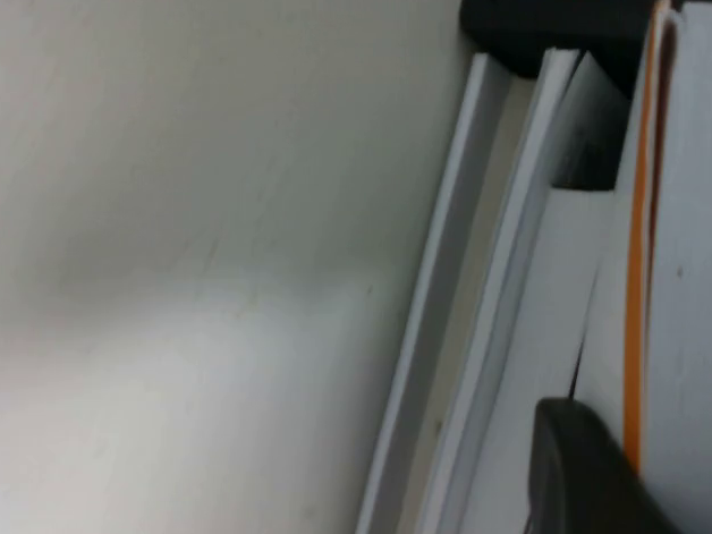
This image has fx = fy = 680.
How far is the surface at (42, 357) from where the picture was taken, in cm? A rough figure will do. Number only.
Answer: 9
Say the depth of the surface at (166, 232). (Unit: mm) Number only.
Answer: 103
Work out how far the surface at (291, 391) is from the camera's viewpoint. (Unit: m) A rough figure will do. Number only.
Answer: 0.14
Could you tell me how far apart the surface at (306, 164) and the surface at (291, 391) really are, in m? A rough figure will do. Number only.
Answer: 0.05
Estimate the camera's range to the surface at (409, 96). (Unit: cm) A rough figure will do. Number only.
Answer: 15
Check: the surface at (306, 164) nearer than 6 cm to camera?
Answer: No
